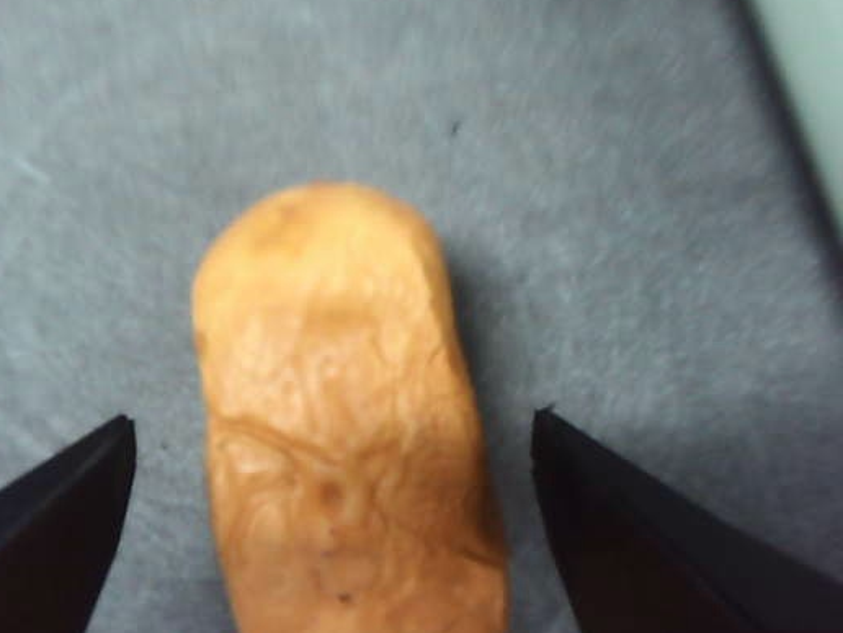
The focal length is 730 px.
Prompt: quick one: wrist camera frame, up or down for the fingers to point at the potato
Response: up

